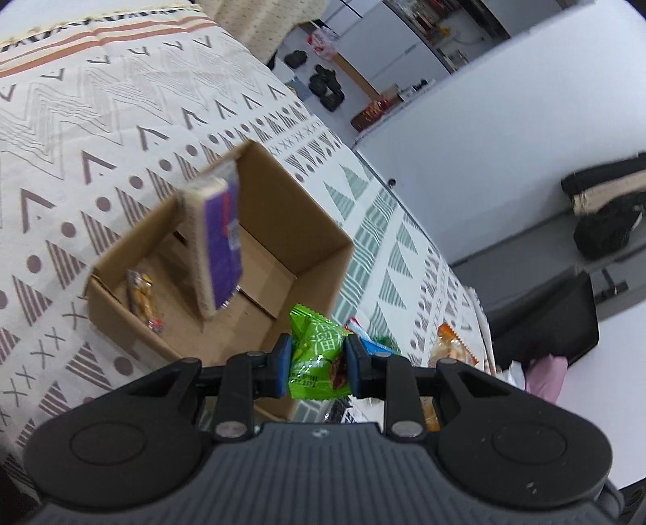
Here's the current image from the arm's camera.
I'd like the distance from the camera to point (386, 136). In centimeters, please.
142.3 cm.

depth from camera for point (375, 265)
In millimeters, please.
495 mm.

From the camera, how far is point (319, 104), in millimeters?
1601 mm.

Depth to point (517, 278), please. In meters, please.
1.245 m.

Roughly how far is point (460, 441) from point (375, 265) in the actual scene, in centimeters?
45.0 cm.

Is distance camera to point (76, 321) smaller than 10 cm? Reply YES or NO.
NO.

